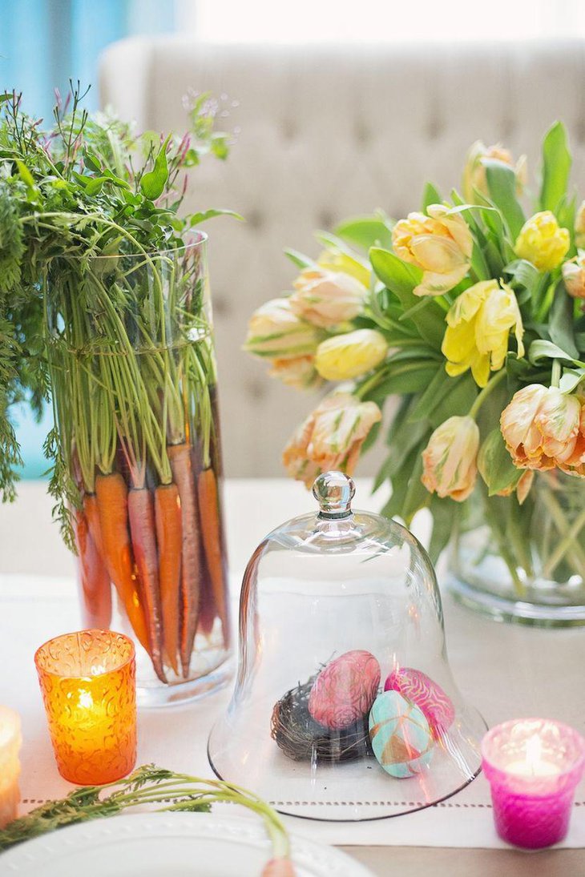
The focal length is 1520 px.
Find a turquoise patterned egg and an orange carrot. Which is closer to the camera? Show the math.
Turquoise patterned egg: pixel (399, 735), depth ≈ 90.7 cm
Orange carrot: pixel (187, 549), depth ≈ 99.9 cm
Comparison: 90.7 < 99.9
Closer: turquoise patterned egg
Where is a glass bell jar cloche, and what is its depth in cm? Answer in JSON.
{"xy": [343, 672], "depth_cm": 92.6}
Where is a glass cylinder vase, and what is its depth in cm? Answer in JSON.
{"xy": [143, 459], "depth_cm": 96.6}
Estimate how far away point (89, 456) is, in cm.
96.7
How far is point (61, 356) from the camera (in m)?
0.957
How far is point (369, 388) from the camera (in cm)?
109.0
